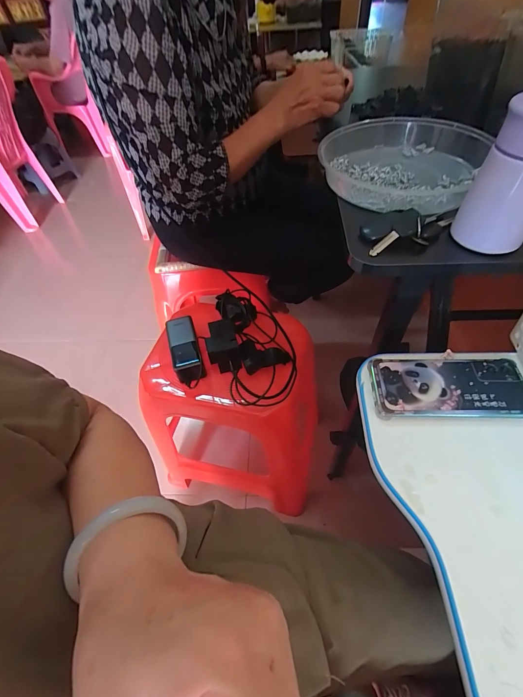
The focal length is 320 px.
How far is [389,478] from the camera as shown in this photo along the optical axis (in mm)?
309

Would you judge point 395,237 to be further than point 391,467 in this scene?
Yes

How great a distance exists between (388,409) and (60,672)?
12.55 inches

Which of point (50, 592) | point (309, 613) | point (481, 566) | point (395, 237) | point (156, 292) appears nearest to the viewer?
point (50, 592)

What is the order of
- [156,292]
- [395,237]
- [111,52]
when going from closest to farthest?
[395,237]
[111,52]
[156,292]

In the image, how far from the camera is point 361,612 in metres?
0.316

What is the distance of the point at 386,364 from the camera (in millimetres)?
381

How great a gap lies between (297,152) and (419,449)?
1105mm

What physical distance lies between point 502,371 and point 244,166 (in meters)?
0.519

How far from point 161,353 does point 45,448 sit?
47.9cm

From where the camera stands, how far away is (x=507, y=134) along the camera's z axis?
31.3 centimetres

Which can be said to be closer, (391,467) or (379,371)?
(391,467)

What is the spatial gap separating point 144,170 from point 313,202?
14.14 inches

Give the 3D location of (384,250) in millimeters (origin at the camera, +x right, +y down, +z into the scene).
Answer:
(141, -111, 374)

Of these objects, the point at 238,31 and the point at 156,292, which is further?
the point at 156,292

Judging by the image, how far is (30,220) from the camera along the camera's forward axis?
213.8cm

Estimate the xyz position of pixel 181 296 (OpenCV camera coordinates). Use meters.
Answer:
(-0.221, -0.141, 0.907)

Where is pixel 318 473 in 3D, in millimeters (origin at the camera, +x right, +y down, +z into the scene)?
(174, 382, 953)

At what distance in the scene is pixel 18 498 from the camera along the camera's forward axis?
185mm

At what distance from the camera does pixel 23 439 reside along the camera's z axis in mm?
203

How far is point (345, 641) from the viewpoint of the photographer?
0.308 metres

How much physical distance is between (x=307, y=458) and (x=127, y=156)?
895 mm

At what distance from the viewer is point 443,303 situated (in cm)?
50.7
